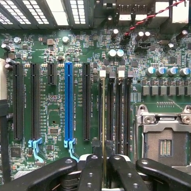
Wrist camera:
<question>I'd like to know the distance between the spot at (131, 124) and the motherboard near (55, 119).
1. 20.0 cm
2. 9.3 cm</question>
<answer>2.</answer>
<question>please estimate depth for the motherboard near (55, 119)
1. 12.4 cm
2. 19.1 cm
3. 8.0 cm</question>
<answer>2.</answer>
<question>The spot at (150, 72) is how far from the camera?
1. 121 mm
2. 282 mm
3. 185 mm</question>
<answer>3.</answer>
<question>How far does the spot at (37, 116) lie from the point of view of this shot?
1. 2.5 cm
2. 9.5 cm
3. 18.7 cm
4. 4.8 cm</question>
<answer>3.</answer>
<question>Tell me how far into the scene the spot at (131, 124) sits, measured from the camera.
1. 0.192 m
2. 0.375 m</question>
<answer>1.</answer>
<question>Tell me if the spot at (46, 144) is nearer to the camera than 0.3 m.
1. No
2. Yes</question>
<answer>2.</answer>
